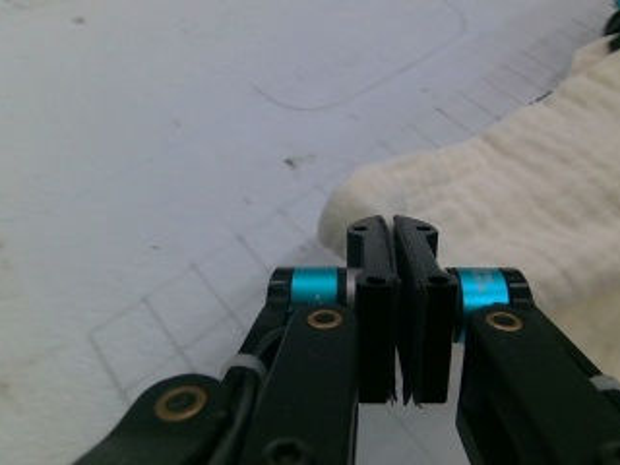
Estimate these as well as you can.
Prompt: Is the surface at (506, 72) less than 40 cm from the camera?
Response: yep

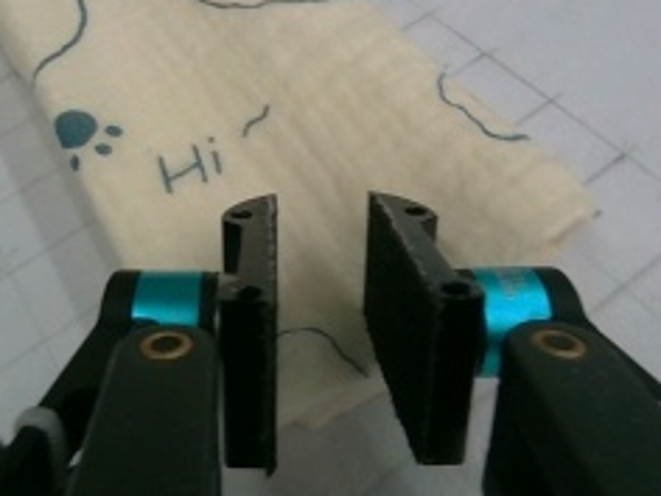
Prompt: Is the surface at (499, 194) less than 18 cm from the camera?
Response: yep

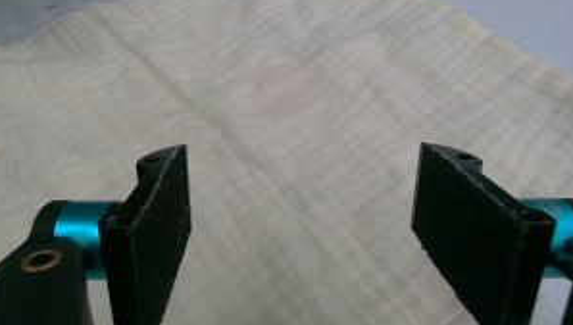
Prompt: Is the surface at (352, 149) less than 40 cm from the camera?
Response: yep

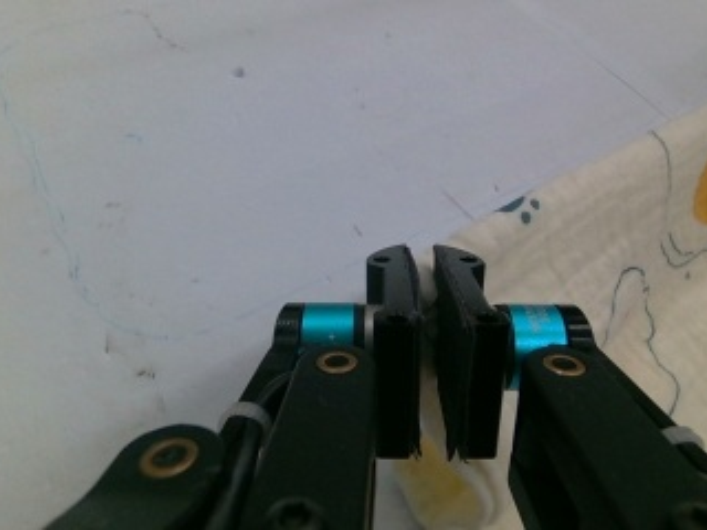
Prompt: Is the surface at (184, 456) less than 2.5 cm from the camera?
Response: nope

